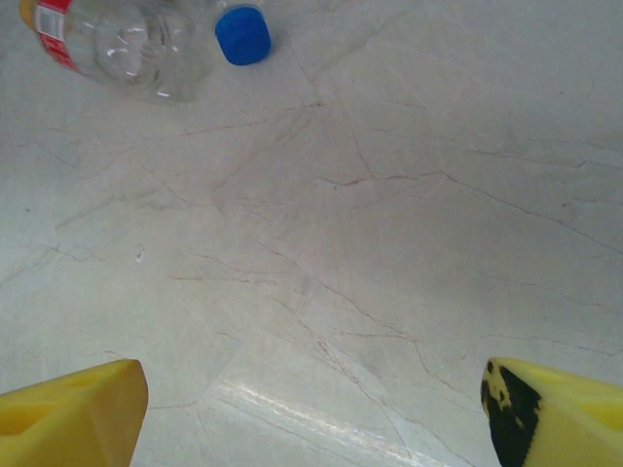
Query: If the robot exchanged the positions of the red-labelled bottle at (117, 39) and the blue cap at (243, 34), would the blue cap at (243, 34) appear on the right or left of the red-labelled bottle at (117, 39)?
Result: Left
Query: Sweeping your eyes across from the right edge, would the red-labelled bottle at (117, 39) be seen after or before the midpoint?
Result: After
